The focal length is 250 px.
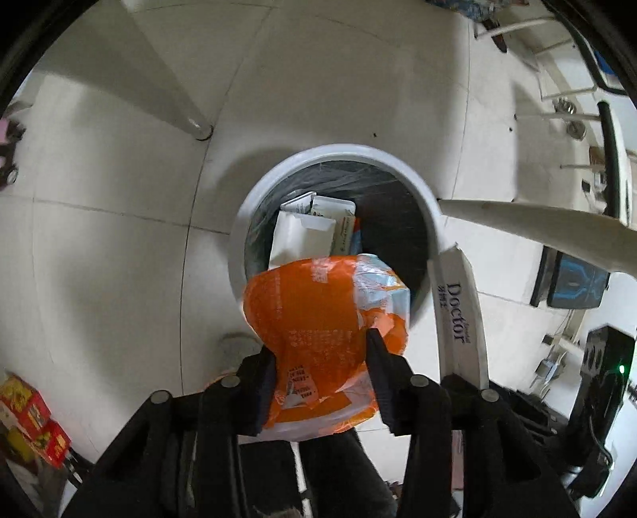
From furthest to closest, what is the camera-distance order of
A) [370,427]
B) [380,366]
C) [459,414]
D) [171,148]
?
[370,427], [171,148], [380,366], [459,414]

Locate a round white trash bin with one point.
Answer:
(431, 207)

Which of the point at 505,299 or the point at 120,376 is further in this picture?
the point at 505,299

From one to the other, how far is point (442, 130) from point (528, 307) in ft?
2.89

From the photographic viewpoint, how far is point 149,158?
1.259 ft

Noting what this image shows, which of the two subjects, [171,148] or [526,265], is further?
[526,265]

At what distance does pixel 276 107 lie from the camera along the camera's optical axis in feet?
1.37

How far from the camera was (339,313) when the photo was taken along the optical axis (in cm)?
11.0

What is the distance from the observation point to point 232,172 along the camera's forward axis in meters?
0.44

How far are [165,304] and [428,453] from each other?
22.64 inches

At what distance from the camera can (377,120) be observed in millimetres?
466

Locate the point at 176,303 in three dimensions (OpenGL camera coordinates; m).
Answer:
(-0.319, -0.074, -0.482)

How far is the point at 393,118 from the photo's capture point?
0.47 m

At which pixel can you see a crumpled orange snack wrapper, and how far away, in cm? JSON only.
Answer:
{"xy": [318, 310], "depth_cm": 10.8}

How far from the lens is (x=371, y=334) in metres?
0.10

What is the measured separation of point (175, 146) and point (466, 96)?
0.77 meters

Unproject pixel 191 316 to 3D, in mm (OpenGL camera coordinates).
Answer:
(-290, -105, -498)

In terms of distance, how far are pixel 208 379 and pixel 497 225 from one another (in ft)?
2.41

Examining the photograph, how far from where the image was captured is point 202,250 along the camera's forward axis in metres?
0.47
